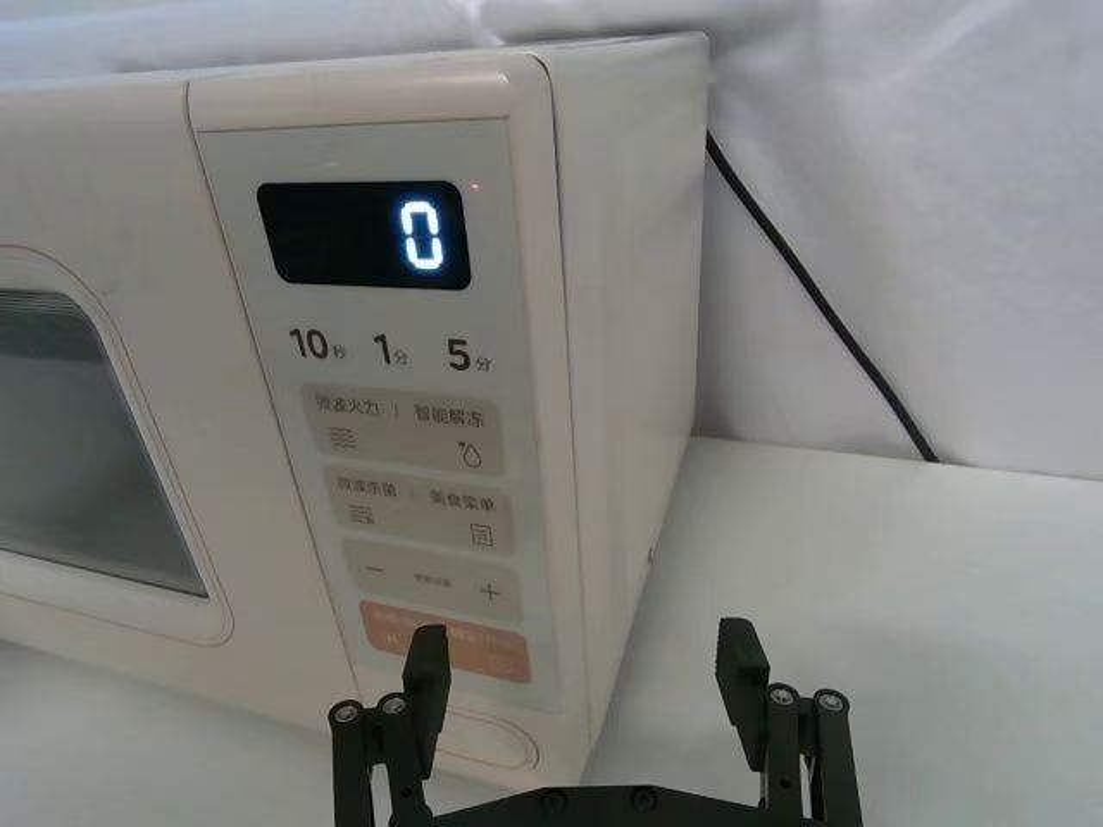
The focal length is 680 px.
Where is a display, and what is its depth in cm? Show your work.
Position in the image: (366, 233)
Edges: (363, 181), (363, 286)
Span in pixels = 286 - 181 = 105 px
Actual span: about 2.4 cm
Distance from the camera = focal length * actual span / span in pixels = 680 * 2.4 / 105 = 15.5 cm
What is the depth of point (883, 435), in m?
0.454
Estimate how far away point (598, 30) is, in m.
0.377
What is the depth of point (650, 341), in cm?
28.3
